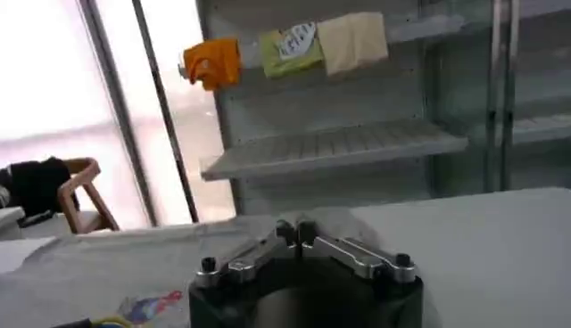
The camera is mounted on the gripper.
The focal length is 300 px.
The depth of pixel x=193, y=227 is 0.5 meters.
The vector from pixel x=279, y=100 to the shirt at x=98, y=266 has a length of 1.0 meters.
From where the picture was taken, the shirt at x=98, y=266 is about 0.4 meters away.
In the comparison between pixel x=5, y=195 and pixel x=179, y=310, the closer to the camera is pixel x=179, y=310.
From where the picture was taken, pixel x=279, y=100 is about 1.3 meters away.
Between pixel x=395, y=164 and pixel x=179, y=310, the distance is 1.2 meters.
